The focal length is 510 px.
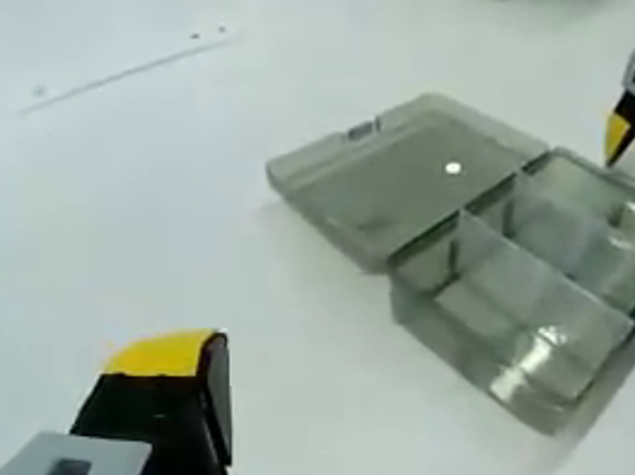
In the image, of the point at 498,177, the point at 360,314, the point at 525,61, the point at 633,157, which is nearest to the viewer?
the point at 360,314

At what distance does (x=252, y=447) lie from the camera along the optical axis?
0.238m

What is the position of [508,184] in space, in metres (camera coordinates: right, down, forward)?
(0.117, -0.032, 0.296)

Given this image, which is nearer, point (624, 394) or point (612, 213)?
point (624, 394)

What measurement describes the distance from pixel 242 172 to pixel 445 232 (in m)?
0.169

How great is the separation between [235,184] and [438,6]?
41.5 cm

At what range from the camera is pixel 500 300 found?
0.285 m

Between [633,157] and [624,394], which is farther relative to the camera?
[633,157]

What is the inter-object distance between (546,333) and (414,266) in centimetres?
8.4

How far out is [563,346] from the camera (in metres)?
0.258

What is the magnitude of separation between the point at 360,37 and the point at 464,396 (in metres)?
0.424

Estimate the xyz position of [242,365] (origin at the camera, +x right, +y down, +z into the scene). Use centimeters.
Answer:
(-4.4, 6.9, 27.0)

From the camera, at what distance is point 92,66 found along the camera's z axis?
0.507 meters

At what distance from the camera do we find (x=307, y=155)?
343 mm

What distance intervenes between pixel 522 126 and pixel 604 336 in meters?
0.220

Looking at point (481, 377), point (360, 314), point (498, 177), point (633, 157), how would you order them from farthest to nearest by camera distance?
point (633, 157)
point (498, 177)
point (360, 314)
point (481, 377)

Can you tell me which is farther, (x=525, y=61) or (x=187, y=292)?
(x=525, y=61)

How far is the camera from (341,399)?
25.3cm

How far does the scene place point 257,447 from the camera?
23.8 cm

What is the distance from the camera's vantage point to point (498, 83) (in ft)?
1.510

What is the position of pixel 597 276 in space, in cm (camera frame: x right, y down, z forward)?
(17.1, 3.0, 28.6)

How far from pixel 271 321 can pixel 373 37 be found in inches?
14.73

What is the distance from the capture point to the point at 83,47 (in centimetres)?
54.3
